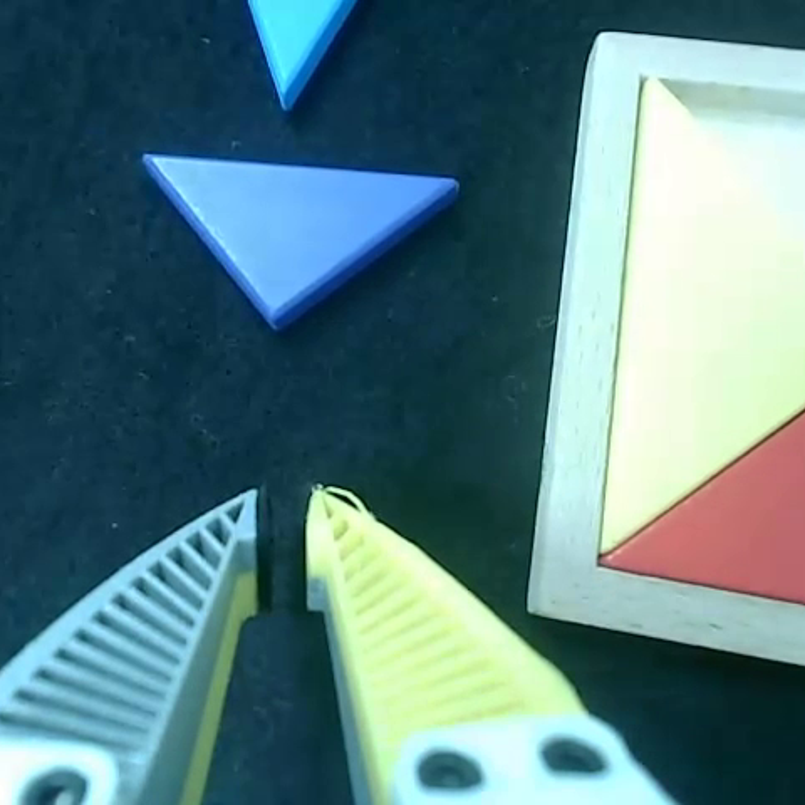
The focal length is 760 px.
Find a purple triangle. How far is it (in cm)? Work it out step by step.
Position in the image: (296, 227)
Opposite edges: (288, 324), (301, 166)
Apparent size = sqrt((301 - 288)**2 + (324 - 166)**2) = 159 px
Real size ~ 3.2 cm
Depth = focal length * real size / apparent size = 760 * 3.2 / 159 = 15.3 cm
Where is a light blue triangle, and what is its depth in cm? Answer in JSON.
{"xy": [296, 37], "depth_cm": 16.4}
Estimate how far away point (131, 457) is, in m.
0.153
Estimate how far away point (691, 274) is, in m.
0.148
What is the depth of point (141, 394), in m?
0.156
